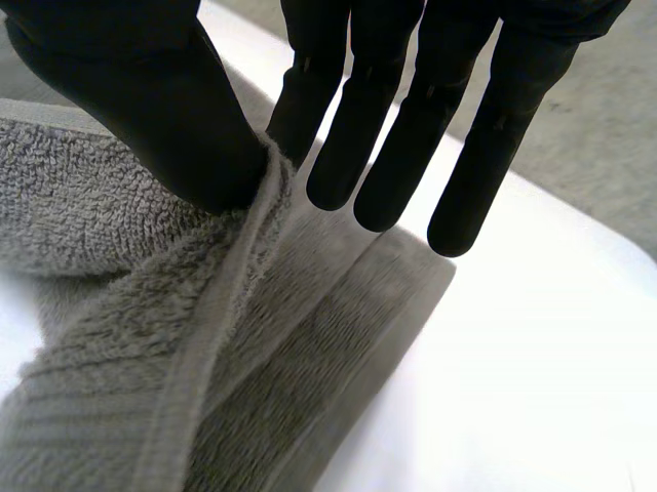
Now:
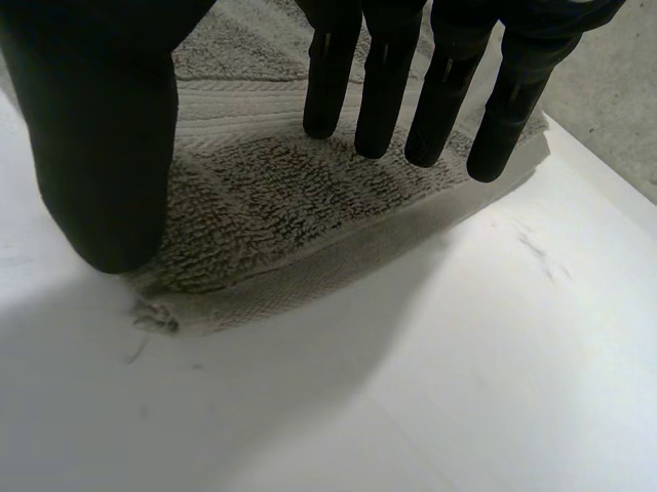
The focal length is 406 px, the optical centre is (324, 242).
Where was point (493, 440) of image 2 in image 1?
[488, 473]
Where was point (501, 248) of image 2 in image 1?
[463, 321]
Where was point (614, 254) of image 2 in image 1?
[542, 281]
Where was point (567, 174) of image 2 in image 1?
[496, 214]
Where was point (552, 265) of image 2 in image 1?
[500, 318]
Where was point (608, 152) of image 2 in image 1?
[523, 169]
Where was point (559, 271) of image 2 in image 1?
[505, 320]
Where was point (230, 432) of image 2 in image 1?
out of view
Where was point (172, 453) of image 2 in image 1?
out of view
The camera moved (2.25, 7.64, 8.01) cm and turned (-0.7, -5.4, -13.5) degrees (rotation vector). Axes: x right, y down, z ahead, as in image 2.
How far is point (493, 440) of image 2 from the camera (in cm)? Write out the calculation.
Same point in image 1: (488, 473)
Lens distortion: small
Without the rotation = (488, 473) rotated by (0.7, 5.4, 13.5) degrees = (472, 512)
Shift in y = 512 − 440 = 72 px
Pixels from centre = 512 − 242 = 270 px
Depth = (focal length × move down − pixels from centre × move ahead) ÷ shift = (406 × 7.64 − 270 × 8.01) ÷ 72 = (3101.84 − 2162.7) ÷ 72 = 939.14 ÷ 72 = 13.0 cm
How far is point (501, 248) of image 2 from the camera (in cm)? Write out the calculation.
Same point in image 1: (463, 321)
Lens distortion: small
Without the rotation = (463, 321) rotated by (0.7, 5.4, 13.5) degrees = (484, 354)
Shift in y = 354 − 248 = 106 px
Pixels from centre = 354 − 242 = 112 px
Depth = (focal length × move down − pixels from centre × move ahead) ÷ shift = (406 × 7.64 − 112 × 8.01) ÷ 106 = (3101.84 − 897.12) ÷ 106 = 2204.72 ÷ 106 = 20.8 cm
